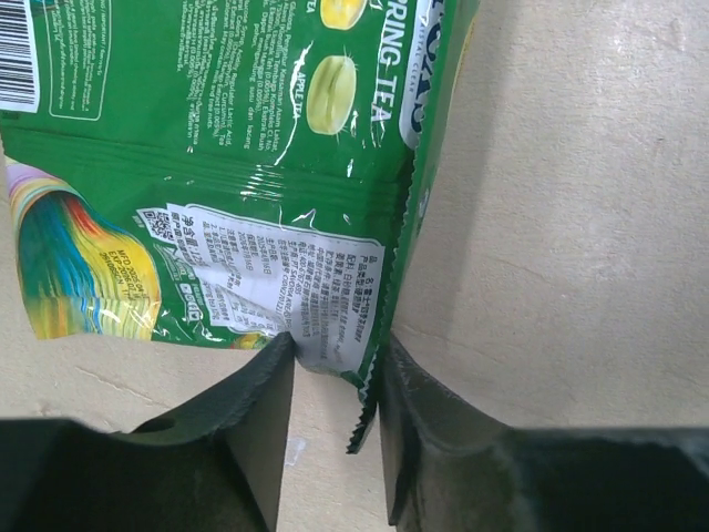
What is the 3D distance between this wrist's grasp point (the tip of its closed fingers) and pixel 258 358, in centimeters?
3.7

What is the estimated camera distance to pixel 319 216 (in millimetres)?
108

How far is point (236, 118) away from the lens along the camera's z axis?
4.17 inches

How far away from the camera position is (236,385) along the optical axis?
97 millimetres

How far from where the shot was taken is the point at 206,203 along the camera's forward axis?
11.3 cm

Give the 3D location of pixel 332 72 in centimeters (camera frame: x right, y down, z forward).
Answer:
(-0.6, -4.5, 9.8)

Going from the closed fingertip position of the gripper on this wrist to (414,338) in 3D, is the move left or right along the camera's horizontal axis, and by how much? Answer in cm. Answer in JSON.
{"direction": "right", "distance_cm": 2.7}

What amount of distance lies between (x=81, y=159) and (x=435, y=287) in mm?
114

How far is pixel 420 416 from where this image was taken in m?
0.078

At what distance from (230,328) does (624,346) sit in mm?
129

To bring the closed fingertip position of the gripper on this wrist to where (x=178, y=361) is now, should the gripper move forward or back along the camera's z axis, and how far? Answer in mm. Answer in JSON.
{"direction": "forward", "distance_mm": 22}

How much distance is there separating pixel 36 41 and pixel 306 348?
0.115 m

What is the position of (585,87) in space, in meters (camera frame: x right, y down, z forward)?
(0.064, -0.052, 0.121)

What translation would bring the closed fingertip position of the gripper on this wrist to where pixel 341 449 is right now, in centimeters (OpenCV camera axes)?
(0.1, 4.6, 2.1)

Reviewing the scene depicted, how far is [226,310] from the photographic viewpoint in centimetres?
13.6

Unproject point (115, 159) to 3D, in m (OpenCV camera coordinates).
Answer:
(-0.068, -0.031, 0.119)

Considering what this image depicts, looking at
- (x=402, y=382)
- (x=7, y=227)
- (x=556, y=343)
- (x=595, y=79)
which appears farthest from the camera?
(x=7, y=227)

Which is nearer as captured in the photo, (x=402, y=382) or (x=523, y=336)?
(x=402, y=382)

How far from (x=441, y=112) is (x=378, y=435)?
0.118 m

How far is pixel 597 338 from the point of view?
14.0 cm

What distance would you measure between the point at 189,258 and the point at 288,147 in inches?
1.83

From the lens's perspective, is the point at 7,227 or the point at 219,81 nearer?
the point at 219,81

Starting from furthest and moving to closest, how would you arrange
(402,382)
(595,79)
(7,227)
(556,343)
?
(7,227) → (556,343) → (595,79) → (402,382)

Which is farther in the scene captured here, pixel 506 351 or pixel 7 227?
pixel 7 227

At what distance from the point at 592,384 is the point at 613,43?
4.12 inches

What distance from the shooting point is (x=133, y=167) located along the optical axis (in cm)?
11.8

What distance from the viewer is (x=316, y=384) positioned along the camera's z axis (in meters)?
0.162
